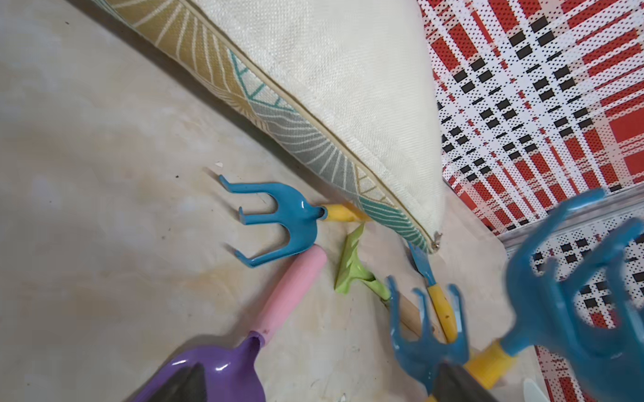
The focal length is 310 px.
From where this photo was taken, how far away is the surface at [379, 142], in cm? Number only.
25.0
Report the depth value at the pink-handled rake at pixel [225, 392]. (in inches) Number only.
7.6
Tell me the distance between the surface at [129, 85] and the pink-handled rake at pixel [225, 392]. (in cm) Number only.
22.4
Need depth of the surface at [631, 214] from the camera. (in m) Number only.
0.759
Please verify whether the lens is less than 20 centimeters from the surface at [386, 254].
no
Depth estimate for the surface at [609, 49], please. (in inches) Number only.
21.4
